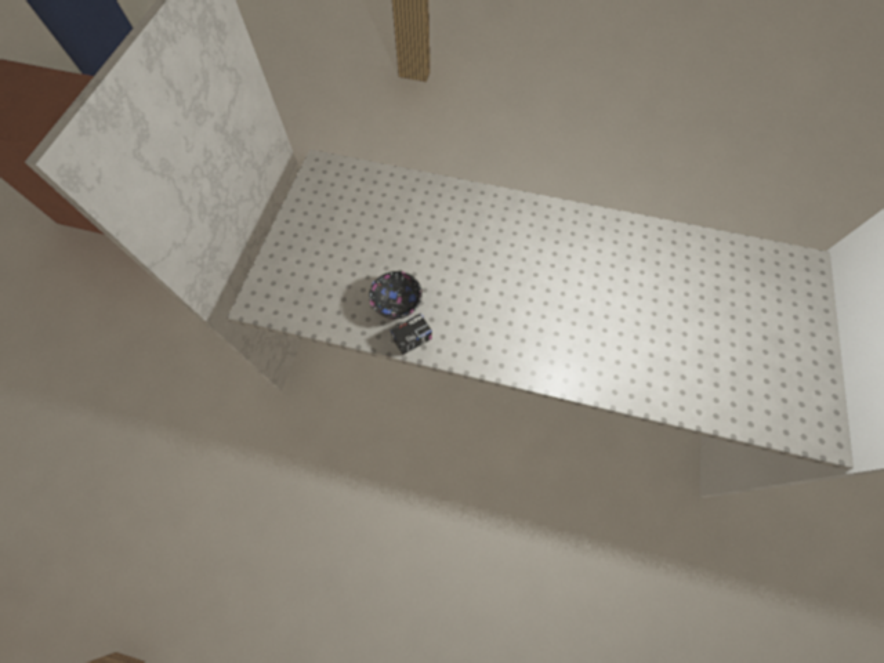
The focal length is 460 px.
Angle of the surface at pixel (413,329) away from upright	89°
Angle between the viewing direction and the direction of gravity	24°
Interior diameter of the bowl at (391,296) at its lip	13 centimeters
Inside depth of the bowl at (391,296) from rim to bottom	6 centimeters
